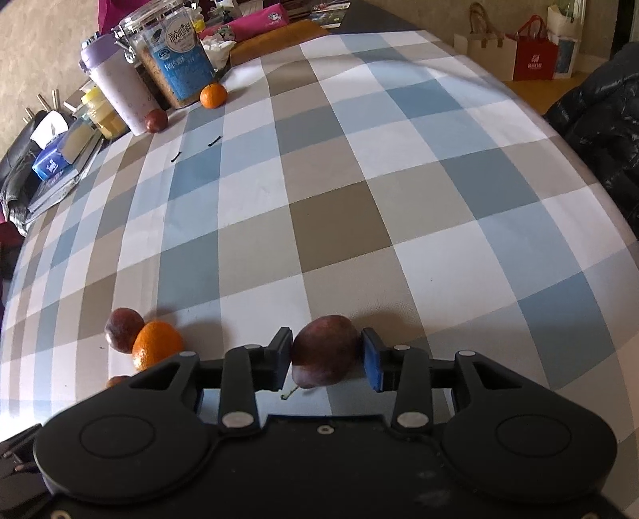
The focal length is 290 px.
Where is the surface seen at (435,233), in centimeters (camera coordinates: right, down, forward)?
(7.3, -1.9, 19.1)

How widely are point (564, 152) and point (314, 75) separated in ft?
0.99

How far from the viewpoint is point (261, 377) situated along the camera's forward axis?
93 mm

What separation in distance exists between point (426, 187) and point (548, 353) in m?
0.15

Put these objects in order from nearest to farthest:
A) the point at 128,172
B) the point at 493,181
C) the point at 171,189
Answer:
the point at 493,181 → the point at 171,189 → the point at 128,172

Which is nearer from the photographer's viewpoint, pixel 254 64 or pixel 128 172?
pixel 128 172

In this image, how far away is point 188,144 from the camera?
0.32 metres

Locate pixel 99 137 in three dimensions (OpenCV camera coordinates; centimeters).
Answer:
(-48.1, -26.3, 45.2)

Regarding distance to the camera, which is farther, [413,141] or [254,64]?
[254,64]

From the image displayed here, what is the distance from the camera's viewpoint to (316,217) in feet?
0.72

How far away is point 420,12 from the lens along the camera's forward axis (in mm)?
1098

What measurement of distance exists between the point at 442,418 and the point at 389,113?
26.1cm

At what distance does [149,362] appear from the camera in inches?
6.17

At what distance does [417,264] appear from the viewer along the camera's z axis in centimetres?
18.4

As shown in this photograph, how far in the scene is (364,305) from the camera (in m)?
0.18

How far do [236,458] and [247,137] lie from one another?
0.31 meters

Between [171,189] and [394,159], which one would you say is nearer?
[394,159]

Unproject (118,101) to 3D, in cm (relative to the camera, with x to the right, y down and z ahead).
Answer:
(-31.6, -24.3, 31.9)

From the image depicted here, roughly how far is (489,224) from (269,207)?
0.547ft

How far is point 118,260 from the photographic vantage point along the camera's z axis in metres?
0.25

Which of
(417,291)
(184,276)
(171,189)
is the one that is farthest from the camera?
(171,189)

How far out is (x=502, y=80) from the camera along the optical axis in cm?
135.5

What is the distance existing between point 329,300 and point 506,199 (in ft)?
0.49
